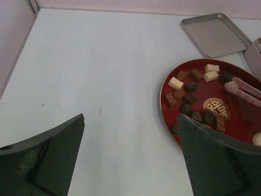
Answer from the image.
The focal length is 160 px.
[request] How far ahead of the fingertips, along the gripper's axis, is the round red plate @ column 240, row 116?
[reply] ~13.6 centimeters.
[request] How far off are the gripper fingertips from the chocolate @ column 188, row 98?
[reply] ~28.4 centimeters.
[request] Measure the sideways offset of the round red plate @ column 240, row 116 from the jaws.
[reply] Right: 27.5 centimeters.
